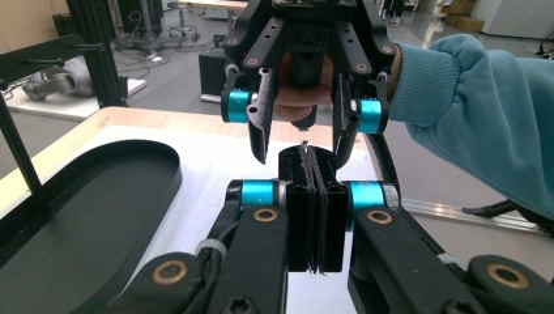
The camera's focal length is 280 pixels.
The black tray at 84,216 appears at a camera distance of 14.1 inches.
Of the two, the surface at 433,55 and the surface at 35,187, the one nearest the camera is the surface at 433,55.
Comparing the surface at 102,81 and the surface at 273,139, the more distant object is the surface at 102,81.
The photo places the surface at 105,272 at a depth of 11.7 inches.
